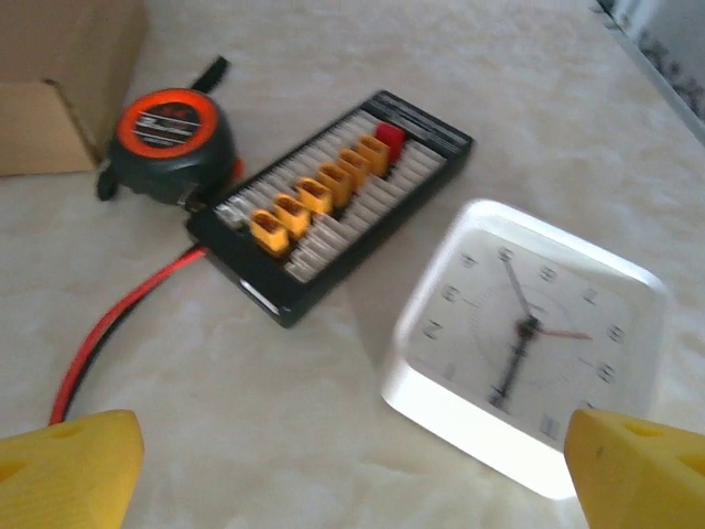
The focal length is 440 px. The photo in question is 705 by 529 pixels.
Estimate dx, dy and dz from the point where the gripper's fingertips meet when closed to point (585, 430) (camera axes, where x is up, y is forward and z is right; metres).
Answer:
(0.002, -0.006, 0.047)

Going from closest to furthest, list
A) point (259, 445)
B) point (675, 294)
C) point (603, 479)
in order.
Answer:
point (603, 479), point (259, 445), point (675, 294)

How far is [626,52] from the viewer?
32.6 centimetres

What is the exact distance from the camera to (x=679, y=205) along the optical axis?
237 millimetres

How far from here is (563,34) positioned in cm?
33.7

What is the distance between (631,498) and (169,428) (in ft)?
0.486

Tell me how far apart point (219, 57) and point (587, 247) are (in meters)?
0.247

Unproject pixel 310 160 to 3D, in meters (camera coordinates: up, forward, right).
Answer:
(0.055, 0.220, -0.022)

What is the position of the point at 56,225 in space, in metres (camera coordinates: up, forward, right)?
(0.022, 0.213, -0.147)

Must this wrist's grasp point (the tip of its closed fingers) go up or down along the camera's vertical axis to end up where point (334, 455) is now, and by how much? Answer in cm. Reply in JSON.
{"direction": "down", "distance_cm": 3.3}

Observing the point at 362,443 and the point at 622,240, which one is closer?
the point at 362,443

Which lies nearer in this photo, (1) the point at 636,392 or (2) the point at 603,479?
(2) the point at 603,479

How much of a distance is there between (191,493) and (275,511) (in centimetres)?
3.1

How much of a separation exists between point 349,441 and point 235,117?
200mm

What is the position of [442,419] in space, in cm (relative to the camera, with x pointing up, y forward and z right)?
(-5.1, 14.8, 3.1)

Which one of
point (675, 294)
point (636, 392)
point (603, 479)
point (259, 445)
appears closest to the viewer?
point (603, 479)

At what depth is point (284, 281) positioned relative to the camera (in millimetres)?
179

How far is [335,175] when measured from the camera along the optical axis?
8.12 inches

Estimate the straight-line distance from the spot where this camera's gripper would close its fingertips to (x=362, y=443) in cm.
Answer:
7.5

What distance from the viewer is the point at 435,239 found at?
0.711 ft

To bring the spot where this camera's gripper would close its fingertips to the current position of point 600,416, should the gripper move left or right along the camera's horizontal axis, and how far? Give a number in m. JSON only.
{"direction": "right", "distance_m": 0.048}

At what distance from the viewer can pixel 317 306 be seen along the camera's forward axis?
0.633 ft

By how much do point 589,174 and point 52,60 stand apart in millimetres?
286

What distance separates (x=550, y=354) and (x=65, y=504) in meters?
0.142

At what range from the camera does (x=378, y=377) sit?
0.579ft

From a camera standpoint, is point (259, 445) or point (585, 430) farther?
point (259, 445)

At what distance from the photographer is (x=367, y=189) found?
206mm
